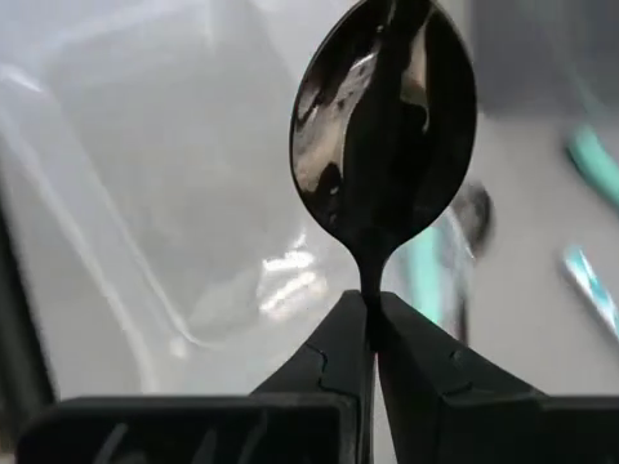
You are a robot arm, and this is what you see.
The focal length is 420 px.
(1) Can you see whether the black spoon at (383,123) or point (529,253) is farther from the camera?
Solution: I think point (529,253).
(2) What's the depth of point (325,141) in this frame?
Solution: That's 9.2 centimetres.
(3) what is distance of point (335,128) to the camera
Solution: 9.1 centimetres.
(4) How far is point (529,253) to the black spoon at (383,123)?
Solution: About 23.4 centimetres, straight-line.
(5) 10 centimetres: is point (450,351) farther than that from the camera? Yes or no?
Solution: No.
